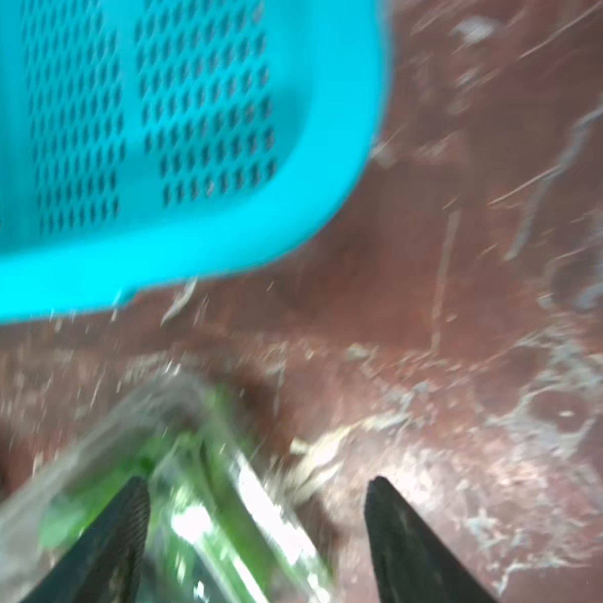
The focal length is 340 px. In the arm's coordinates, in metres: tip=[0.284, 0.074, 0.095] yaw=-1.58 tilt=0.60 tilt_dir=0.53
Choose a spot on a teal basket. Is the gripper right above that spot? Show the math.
Teal basket: pixel (31, 159)
Where the gripper would land: (311, 412)
Offset right in the picture ≈ -0.188 m
Offset up in the picture ≈ 0.144 m
Picture right, in the arm's axes = (cos(yaw), sin(yaw)) = (cos(-1.58), sin(-1.58)) = (-0.009, -1.000)
Picture up, in the arm's axes = (-sin(yaw), cos(yaw)) = (1.000, -0.009)
Move = offset right × picture right + offset up × picture up = -0.188 × (-0.009, -1.000) + 0.144 × (1.000, -0.009) = (0.146, 0.187) m
Target = tip + move = (0.284, 0.074) + (0.146, 0.187) = (0.430, 0.261) m
Distance to move = √(0.146² + 0.187²) = 0.237 m
Lined up (within 0.02 m)? 0.237 ≥ 0.02, so no
